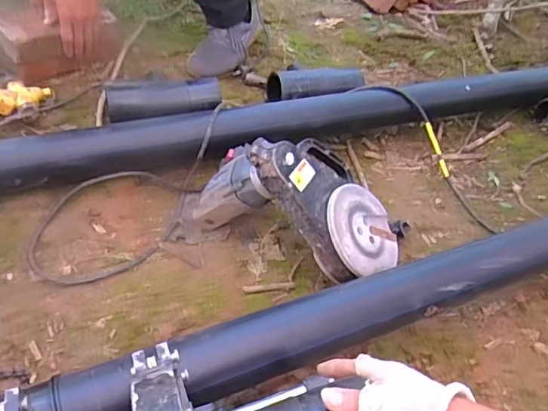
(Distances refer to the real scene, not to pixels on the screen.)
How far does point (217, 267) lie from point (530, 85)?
0.918 metres

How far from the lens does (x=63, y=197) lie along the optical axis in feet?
2.840

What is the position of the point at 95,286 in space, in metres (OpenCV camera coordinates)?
(-0.292, 0.133, 0.795)

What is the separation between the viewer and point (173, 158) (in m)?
0.919

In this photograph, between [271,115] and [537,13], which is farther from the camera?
[537,13]

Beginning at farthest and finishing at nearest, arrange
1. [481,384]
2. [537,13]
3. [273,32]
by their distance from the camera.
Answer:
[537,13]
[273,32]
[481,384]

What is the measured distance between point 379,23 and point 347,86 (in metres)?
0.461

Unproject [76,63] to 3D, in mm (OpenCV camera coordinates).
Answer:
(-436, -312, 1073)

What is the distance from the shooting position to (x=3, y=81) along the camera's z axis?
1.001m

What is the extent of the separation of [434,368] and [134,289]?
0.503 metres

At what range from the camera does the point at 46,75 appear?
1.042 m

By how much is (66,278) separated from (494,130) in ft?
3.395

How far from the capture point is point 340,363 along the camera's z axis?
492mm

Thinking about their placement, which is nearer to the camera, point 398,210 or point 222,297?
point 222,297

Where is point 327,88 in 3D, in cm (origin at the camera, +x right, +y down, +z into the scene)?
(12.6, -27.3, 113.2)

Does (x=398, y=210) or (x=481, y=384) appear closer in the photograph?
(x=481, y=384)

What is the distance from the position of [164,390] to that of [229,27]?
3.176 feet

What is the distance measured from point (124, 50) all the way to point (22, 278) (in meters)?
0.597

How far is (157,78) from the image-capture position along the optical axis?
3.561ft

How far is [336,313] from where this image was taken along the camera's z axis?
66.7cm

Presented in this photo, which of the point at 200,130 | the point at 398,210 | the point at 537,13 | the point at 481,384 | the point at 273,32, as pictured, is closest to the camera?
the point at 481,384

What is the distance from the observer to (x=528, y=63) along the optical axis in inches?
57.68

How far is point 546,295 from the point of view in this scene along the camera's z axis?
0.922 meters
